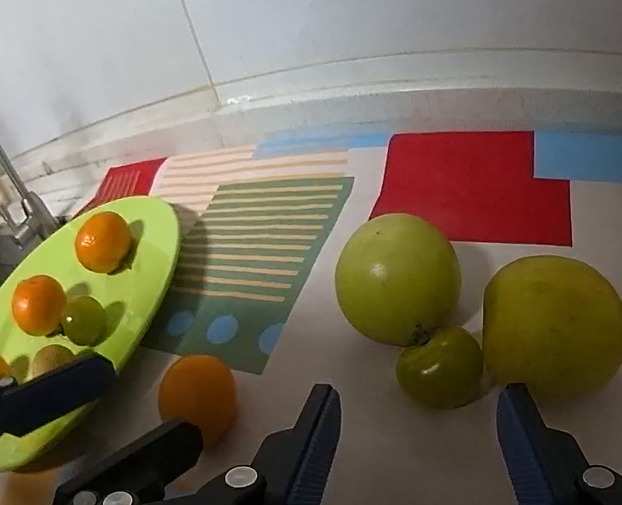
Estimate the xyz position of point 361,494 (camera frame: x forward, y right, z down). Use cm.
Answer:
(12.8, 1.3, 8.0)

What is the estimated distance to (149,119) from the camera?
0.37m

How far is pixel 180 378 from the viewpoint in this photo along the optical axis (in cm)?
15.6

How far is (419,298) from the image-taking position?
0.14m

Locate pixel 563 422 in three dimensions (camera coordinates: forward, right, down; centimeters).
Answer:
(11.9, 8.2, 5.7)

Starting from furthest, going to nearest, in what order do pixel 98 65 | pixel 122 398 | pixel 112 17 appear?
1. pixel 98 65
2. pixel 112 17
3. pixel 122 398

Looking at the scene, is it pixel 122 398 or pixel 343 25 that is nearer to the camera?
pixel 122 398

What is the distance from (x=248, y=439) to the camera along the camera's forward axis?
15.8 cm

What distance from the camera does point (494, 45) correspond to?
0.22 meters

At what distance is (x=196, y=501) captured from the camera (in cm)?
7.1

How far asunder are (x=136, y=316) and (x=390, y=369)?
5.27 inches

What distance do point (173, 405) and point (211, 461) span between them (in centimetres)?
2.7

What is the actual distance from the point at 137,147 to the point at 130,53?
3.53 inches

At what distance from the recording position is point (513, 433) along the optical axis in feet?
0.28

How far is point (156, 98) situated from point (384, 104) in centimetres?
21.2

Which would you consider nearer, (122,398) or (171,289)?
(122,398)

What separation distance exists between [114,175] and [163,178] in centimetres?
8.3

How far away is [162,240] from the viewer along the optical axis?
25.3cm

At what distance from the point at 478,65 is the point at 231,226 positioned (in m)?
0.18

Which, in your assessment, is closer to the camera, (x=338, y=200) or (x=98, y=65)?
(x=338, y=200)

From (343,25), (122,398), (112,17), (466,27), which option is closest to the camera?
(122,398)

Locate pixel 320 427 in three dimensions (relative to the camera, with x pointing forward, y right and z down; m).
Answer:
(0.095, 0.001, 0.040)

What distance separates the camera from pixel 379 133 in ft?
0.88
